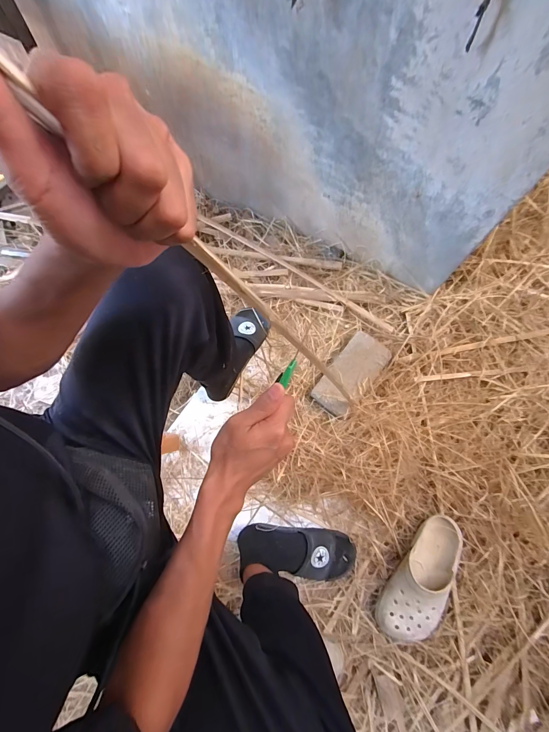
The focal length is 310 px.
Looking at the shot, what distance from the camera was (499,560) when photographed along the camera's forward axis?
2.042 ft

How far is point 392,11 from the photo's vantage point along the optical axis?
473 millimetres

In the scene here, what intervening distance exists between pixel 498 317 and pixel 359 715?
965 mm

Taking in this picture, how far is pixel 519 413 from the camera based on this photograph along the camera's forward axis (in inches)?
29.55

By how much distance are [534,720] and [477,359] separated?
749 mm

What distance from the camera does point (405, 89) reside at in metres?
0.53

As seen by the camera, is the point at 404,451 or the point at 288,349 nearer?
the point at 404,451

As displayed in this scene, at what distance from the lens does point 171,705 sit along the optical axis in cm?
25.0

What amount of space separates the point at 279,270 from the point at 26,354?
714 mm

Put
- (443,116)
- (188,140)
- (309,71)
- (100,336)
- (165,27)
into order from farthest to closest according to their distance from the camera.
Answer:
(188,140)
(165,27)
(309,71)
(443,116)
(100,336)

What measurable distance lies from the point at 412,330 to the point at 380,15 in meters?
0.58

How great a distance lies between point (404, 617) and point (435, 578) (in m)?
0.10

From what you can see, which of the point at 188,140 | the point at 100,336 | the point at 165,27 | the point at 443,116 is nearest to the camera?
the point at 100,336

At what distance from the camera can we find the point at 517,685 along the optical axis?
0.58 metres

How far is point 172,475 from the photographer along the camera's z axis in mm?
745

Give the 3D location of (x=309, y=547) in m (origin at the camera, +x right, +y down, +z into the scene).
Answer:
(0.076, 0.400, 0.645)

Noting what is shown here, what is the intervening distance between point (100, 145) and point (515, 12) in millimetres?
577

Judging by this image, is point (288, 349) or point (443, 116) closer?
point (443, 116)

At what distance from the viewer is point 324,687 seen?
340 mm

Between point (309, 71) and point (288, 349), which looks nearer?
point (309, 71)

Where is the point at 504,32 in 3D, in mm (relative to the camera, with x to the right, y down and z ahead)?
(290, -418, 430)

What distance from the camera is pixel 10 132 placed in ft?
0.38

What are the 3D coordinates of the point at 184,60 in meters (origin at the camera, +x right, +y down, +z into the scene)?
(-0.203, -0.679, 0.735)
